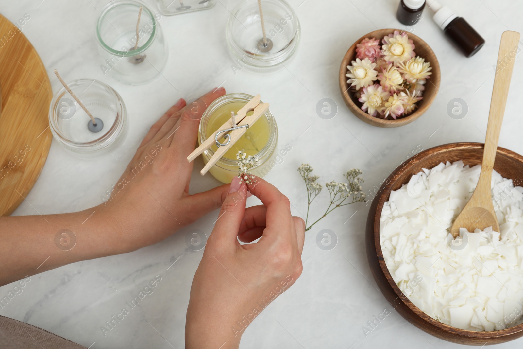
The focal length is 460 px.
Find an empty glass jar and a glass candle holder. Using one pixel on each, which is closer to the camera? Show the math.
Empty glass jar: at (79, 120), depth ≈ 45.6 cm
Glass candle holder: at (246, 143), depth ≈ 40.2 cm
Compare the depths: 40.2 < 45.6
Closer to the camera: glass candle holder
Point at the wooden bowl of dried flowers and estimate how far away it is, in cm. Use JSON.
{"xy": [389, 78], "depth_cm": 42.4}
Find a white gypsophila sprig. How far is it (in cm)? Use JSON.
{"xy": [332, 190], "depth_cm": 43.8}
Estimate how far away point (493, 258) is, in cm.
40.5
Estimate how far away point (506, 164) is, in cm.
41.1
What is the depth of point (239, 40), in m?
0.468
